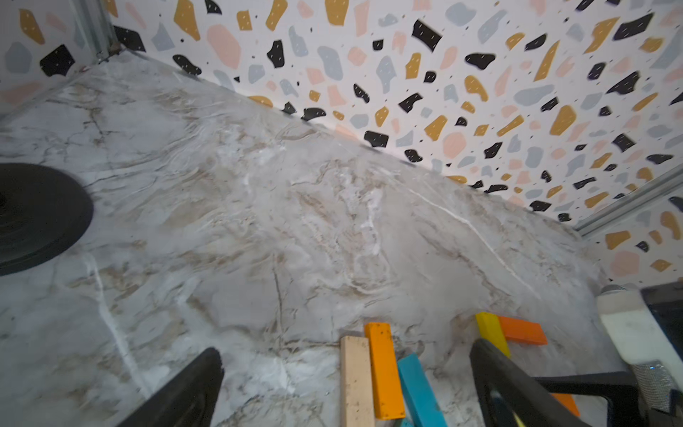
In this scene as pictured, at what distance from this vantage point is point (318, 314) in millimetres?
282

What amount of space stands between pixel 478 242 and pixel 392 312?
267 millimetres

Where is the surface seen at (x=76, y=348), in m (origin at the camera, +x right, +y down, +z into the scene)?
(-0.215, 0.097, 0.197)

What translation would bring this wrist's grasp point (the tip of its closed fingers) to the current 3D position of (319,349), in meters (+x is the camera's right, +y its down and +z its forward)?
(-0.020, 0.080, 0.167)

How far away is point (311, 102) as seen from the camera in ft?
1.629

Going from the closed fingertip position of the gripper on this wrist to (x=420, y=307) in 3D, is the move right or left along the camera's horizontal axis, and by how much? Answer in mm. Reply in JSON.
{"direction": "right", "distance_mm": 116}

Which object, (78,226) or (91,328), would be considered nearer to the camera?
(91,328)

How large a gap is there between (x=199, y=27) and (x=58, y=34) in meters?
0.198

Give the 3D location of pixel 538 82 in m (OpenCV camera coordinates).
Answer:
(0.372, -0.242, 0.445)

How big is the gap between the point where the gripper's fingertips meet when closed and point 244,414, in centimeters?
17.8

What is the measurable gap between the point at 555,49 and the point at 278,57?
1.572 ft

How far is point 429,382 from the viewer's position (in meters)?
0.285

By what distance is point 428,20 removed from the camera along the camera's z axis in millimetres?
390

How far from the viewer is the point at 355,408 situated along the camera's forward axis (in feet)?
0.758

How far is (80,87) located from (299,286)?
40.9 cm

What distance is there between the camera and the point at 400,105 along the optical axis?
0.490m

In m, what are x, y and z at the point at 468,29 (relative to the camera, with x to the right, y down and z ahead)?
(0.215, -0.297, 0.395)

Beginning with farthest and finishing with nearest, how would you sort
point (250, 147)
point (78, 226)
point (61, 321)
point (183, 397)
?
1. point (250, 147)
2. point (78, 226)
3. point (61, 321)
4. point (183, 397)

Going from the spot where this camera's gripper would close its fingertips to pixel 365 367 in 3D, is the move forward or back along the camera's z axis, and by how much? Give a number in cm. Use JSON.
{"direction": "forward", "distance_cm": 16.1}

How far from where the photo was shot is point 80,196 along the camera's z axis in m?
0.252

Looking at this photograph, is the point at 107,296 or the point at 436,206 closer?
the point at 107,296

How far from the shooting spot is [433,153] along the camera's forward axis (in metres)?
0.566

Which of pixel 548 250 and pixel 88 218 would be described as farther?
pixel 548 250

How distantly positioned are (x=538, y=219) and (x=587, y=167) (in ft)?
0.470

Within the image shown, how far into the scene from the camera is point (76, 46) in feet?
1.305

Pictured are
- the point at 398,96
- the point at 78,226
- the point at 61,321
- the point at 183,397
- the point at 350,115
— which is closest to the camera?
the point at 183,397

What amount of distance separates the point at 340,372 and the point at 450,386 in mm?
143
